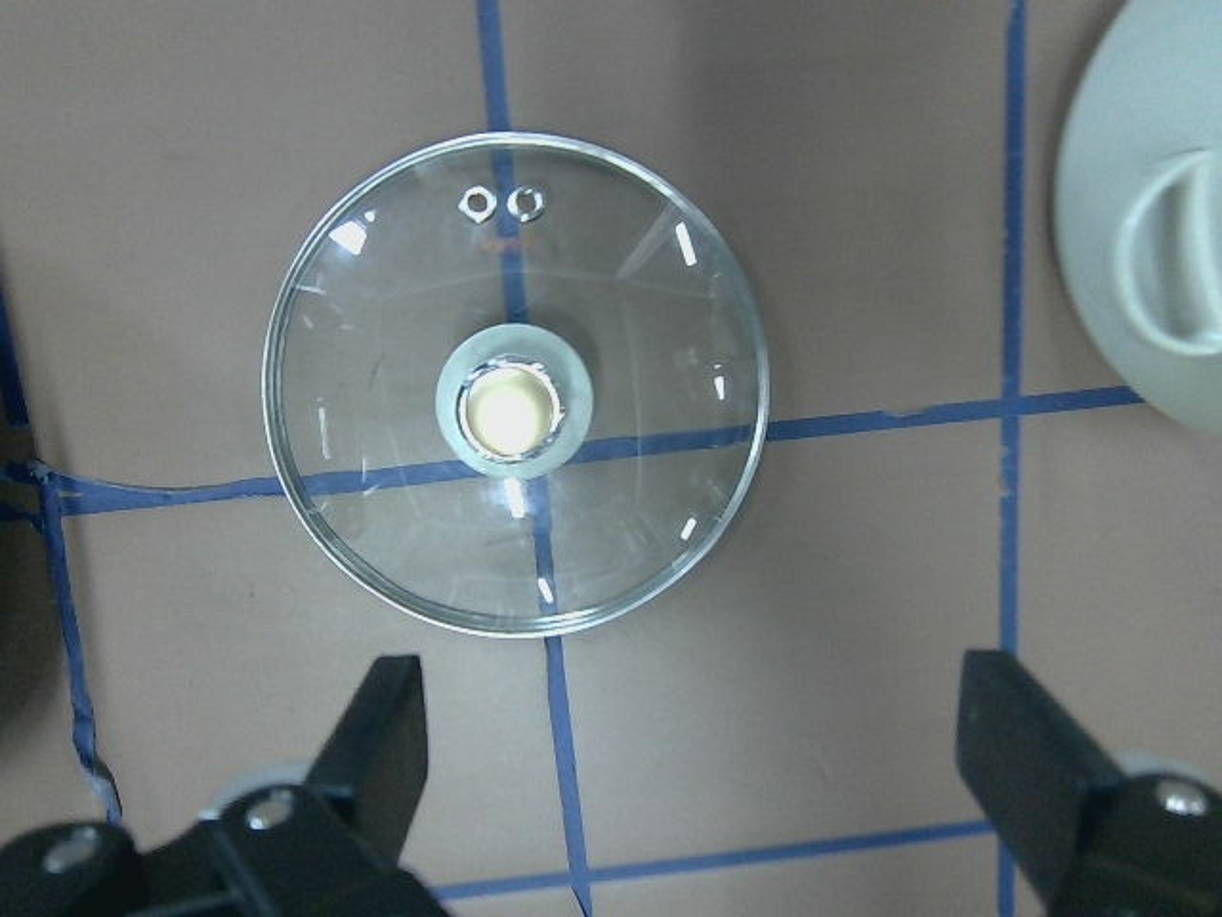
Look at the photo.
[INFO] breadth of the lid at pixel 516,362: 23.6 centimeters
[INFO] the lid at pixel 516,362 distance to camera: 36.7 centimeters
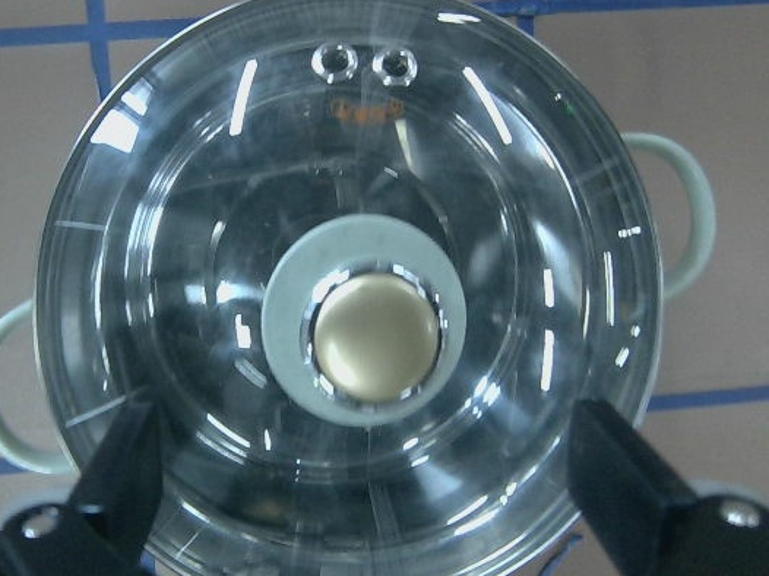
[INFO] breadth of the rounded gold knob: 3.8 centimeters
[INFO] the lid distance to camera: 21.1 centimeters
